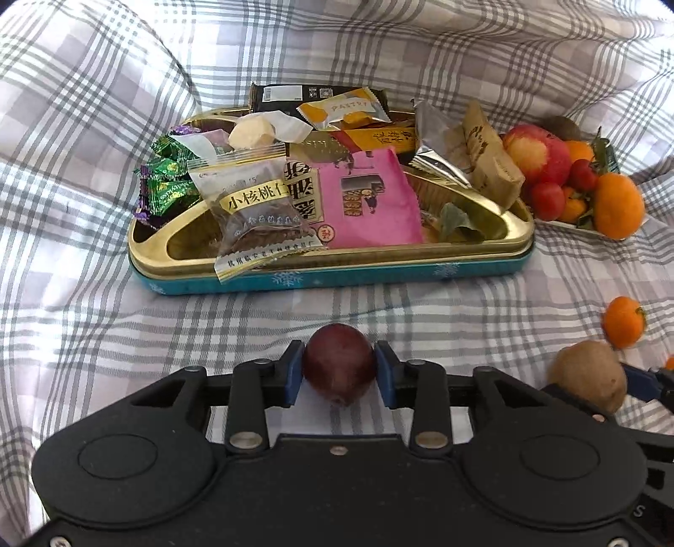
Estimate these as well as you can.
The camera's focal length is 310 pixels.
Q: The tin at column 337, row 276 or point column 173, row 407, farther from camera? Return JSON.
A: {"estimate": "tin at column 337, row 276"}
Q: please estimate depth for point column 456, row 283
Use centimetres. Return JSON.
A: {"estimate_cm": 20.2}
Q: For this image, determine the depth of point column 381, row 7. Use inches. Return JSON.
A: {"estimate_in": 7.3}
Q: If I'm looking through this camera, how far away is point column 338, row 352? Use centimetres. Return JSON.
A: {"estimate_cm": 13.2}
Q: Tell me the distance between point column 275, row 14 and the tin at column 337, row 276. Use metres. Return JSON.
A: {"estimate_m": 0.249}
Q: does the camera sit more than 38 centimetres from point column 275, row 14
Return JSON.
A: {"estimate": false}
